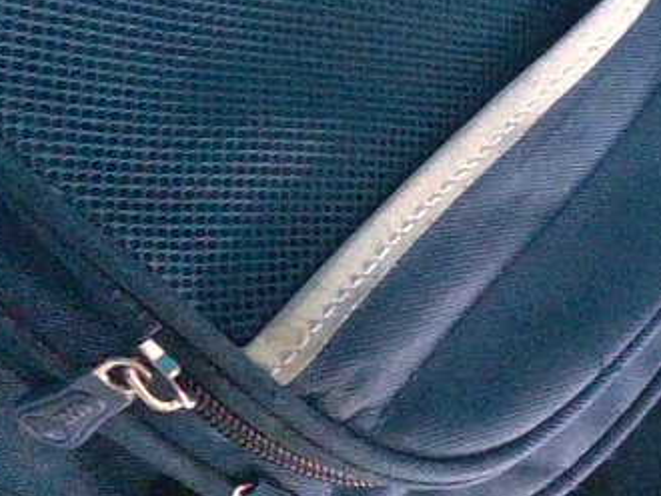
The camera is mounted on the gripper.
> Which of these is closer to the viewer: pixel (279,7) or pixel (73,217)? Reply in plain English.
Of pixel (279,7) and pixel (73,217), the lower depth value goes to pixel (73,217).
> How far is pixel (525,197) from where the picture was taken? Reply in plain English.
From the lens, pixel (525,197) is about 15.7 centimeters away.
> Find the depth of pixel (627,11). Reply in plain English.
The distance from the camera to pixel (627,11) is 16.9 centimeters.
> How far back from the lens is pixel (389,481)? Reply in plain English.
Pixel (389,481) lies at roughly 13.7 centimeters from the camera.
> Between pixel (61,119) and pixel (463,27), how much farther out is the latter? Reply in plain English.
The camera's distance to pixel (463,27) is greater than its distance to pixel (61,119) by 3.4 centimeters.
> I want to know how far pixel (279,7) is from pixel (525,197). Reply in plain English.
Between pixel (279,7) and pixel (525,197), the distance is 6.0 centimeters.
